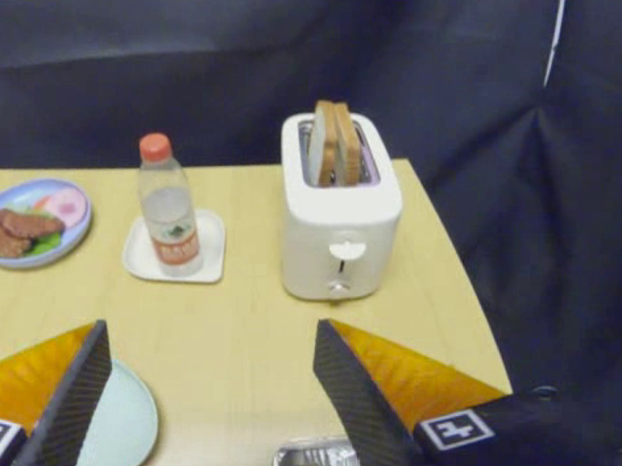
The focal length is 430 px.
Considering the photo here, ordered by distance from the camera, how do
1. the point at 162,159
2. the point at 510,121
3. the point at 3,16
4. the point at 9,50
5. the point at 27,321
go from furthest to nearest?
the point at 510,121, the point at 9,50, the point at 3,16, the point at 27,321, the point at 162,159

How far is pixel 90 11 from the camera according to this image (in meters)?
0.560

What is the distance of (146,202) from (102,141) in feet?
1.426

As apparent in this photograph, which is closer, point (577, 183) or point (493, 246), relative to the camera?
point (577, 183)

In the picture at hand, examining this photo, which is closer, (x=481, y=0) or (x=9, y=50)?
(x=9, y=50)

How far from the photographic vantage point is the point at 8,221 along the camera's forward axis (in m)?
0.522

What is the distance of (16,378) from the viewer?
0.304ft

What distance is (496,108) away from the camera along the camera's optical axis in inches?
32.22

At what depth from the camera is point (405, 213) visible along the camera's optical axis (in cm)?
66.6

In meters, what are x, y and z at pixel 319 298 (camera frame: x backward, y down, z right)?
(-0.519, 0.092, 0.013)

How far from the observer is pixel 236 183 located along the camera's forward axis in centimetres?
70.7

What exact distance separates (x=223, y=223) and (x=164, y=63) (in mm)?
353

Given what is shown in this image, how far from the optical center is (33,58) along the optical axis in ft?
1.953

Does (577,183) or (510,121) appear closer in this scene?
(577,183)

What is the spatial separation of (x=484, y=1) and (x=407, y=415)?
83.8 centimetres

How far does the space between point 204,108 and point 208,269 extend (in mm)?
380

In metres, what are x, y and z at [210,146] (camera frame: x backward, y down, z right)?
(-0.806, -0.194, -0.198)

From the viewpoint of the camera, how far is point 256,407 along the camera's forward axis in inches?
16.41

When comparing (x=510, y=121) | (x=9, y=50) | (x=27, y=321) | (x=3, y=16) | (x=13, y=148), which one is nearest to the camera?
(x=27, y=321)

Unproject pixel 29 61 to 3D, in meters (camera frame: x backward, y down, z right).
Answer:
(-0.596, -0.350, -0.515)

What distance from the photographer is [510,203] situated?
967mm

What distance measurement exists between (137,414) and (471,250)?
38.15 inches

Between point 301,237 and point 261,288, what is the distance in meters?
0.138
